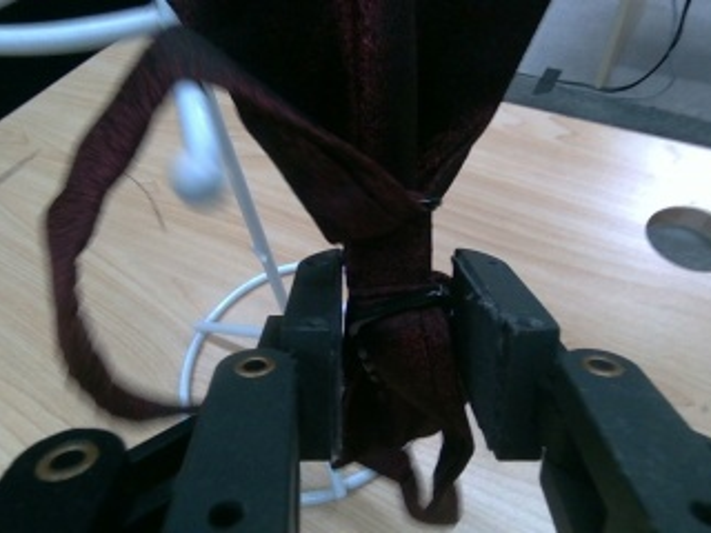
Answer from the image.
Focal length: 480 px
Which is the far one, pixel [683, 376] or pixel [358, 145]? Tell me briefly.
=> Farther: pixel [683, 376]
Of the two, pixel [9, 283] and pixel [327, 129], which is closest to the camera? Tell me briefly.
=> Pixel [327, 129].
Distance between pixel [374, 109] and pixel [683, 376] please
A rough figure will do. Tell me briefly.
=> About 23 cm, straight-line.
How far away from the viewer does pixel [118, 252] sit? A rough figure will do. Tell me briefly.
=> Looks like 32 cm.
Quick sanity check: pixel [463, 52] more than 10 cm out from the camera?
=> Nope
distance from pixel [118, 252] to pixel [327, 129]? A rough figure will do. Tell me briefly.
=> Just about 29 cm.
Estimate how far from the lens pixel [374, 109] is. A rough figure will do. Tell me briefly.
=> 8 cm or so.
